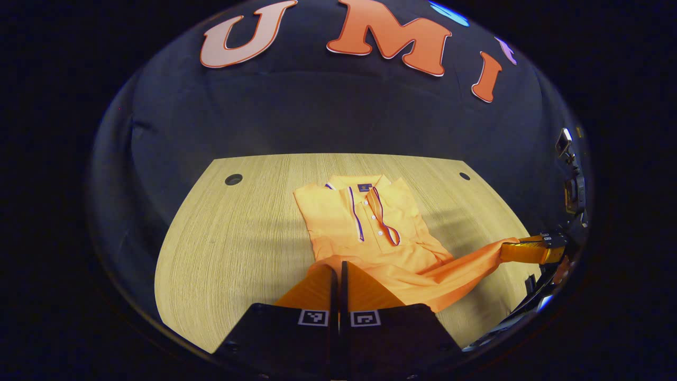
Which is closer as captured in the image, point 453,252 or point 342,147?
point 453,252

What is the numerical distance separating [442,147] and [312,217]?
626 mm

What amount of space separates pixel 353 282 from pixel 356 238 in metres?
0.203

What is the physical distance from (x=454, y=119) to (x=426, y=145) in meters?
0.177

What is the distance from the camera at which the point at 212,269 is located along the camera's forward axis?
218 millimetres

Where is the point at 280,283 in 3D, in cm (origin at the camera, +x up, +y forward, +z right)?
(-16.5, 22.7, -9.3)

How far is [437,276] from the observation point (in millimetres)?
197

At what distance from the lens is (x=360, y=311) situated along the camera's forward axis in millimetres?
65

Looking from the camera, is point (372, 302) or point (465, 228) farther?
point (465, 228)

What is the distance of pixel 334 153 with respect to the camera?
59.2 centimetres

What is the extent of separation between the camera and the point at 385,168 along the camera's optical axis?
54.3 cm

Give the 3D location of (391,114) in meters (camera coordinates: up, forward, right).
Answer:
(0.294, 0.475, 0.175)

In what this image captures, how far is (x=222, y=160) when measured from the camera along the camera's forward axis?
52.1cm

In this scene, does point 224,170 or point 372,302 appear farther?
point 224,170

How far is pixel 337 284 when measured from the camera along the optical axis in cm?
10.6

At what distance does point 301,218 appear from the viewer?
34.5cm

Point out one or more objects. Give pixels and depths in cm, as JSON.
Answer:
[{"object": "table", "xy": [238, 238], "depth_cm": 28.5}, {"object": "orange shirt", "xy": [365, 222], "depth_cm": 34.5}]

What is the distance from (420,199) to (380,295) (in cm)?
39.1
